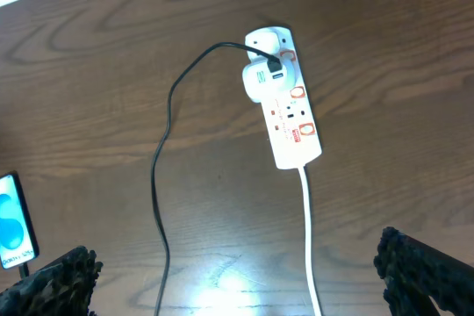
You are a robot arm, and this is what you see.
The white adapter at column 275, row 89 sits 313 millimetres from the gripper's fingertips.
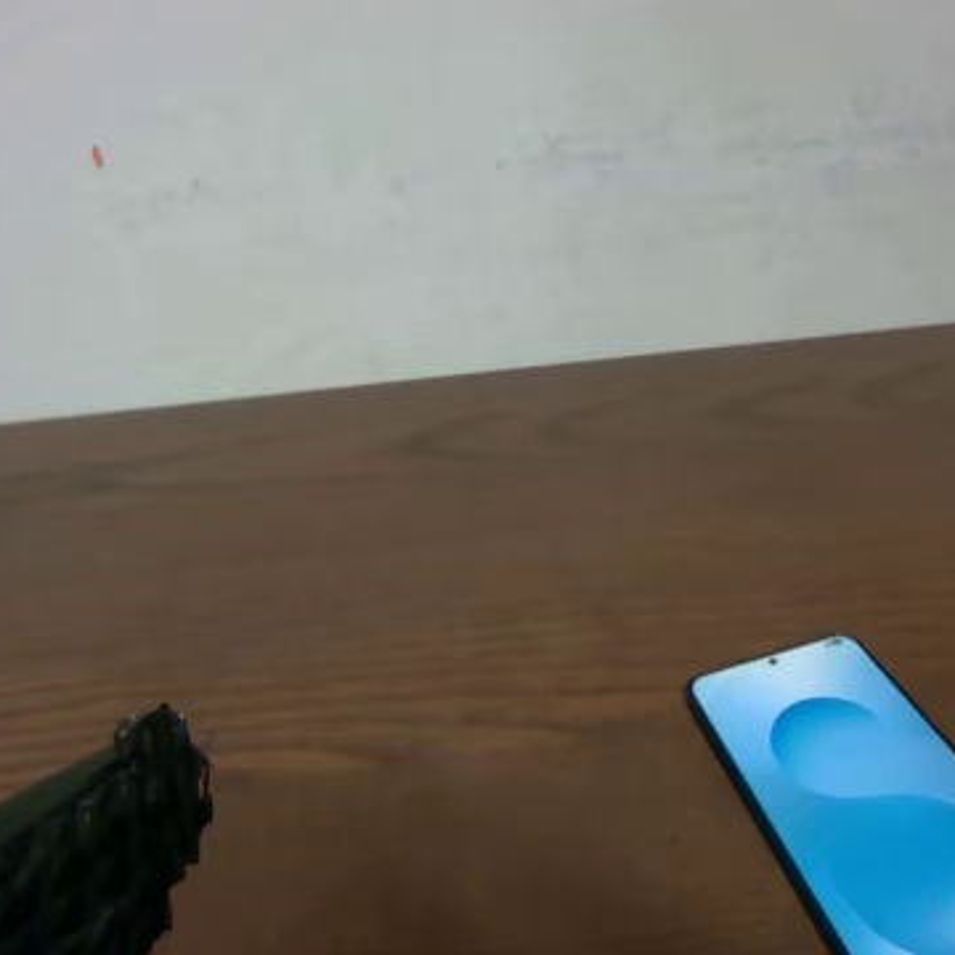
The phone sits 225 millimetres from the gripper's fingertips.
